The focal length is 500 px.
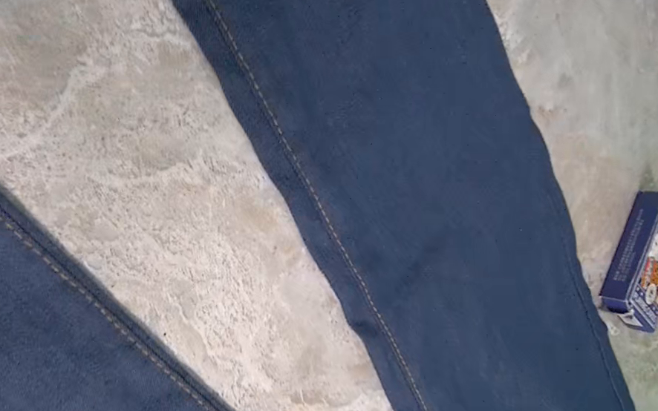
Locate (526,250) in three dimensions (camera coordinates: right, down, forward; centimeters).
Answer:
(12.6, 3.0, 37.0)

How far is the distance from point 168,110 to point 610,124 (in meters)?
0.36

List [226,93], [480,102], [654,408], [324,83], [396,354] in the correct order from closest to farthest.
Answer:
[226,93] → [324,83] → [396,354] → [480,102] → [654,408]

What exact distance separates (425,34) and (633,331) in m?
0.34

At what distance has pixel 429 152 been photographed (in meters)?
0.30

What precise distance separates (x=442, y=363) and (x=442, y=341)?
0.042 ft

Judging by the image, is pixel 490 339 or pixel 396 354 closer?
pixel 396 354

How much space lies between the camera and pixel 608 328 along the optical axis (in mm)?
460

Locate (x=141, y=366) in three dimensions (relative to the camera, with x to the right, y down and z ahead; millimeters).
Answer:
(-80, 64, 199)

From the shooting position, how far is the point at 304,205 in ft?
0.82

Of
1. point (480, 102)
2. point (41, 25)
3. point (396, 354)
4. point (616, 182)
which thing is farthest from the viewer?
point (616, 182)

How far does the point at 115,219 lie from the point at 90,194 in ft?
0.05

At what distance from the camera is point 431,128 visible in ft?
1.00

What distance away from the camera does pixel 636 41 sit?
44.7cm

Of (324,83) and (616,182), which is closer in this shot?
(324,83)

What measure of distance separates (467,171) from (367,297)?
0.10 metres

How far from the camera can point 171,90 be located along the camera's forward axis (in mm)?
203

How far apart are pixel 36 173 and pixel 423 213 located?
0.686 ft

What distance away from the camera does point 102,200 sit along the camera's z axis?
18.5 centimetres

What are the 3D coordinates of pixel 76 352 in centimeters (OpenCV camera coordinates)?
(-10.1, 5.5, 18.0)

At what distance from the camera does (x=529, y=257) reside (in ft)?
1.22

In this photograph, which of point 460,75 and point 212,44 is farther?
point 460,75

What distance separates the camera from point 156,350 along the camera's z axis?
0.20 metres
